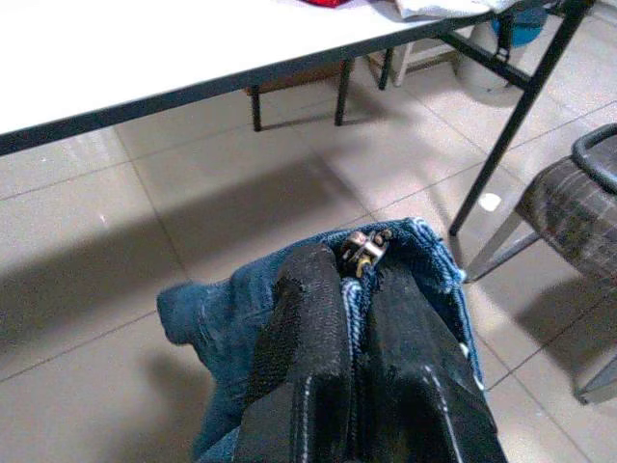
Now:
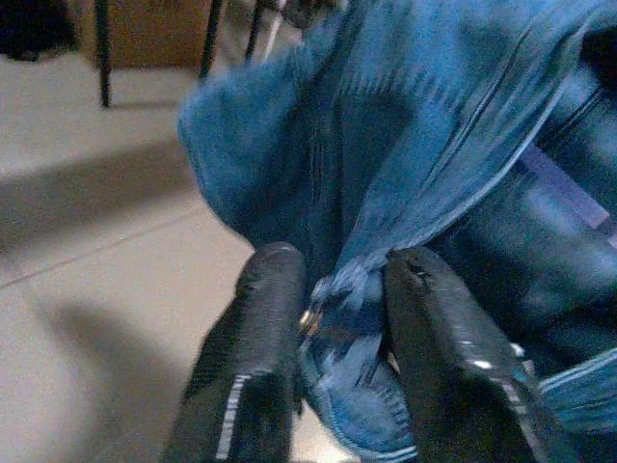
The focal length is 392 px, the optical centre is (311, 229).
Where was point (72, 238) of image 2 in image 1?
[235, 253]
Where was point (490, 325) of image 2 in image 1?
on the gripper
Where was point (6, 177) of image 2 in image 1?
[187, 201]
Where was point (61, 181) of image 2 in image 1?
[225, 203]
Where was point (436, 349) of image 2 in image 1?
on the gripper
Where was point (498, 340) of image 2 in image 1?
on the gripper
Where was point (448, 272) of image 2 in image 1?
on the gripper
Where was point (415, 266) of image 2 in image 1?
on the gripper
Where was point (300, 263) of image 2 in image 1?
on the gripper
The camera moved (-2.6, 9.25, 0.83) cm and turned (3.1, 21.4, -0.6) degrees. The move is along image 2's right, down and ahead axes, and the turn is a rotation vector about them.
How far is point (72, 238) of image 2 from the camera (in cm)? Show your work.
In image 1: (235, 253)
Lens distortion: small
With the camera's turn undone = (235, 253) rotated by (-3.1, -21.4, 0.6) degrees = (61, 279)
Disparity in y = 279 − 238 = 41 px
Pixels from centre = 279 − 229 = 50 px
Depth = (focal length × move down − pixels from centre × move ahead) / disparity = (392 × 9.25 − 50 × 0.83) / 41 = (3626 − 41.5) / 41 = 3584.5 / 41 = 87.4 cm
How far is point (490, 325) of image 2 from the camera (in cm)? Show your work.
In image 1: it moves with the camera, so can't triangulate
Depth ≈ 6.6 cm
